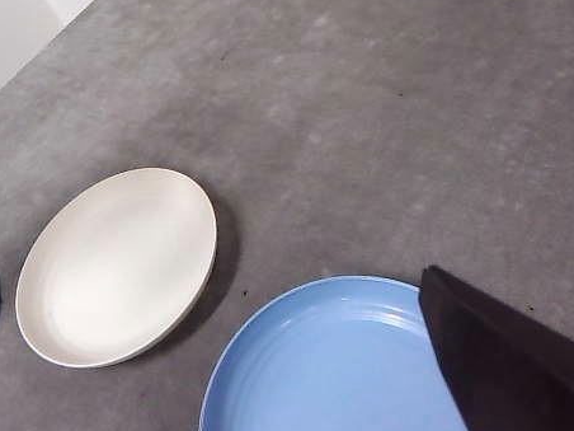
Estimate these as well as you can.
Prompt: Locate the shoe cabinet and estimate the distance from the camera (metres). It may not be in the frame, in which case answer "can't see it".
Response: can't see it

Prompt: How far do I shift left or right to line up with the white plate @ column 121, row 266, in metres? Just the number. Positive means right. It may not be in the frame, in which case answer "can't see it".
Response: -0.082

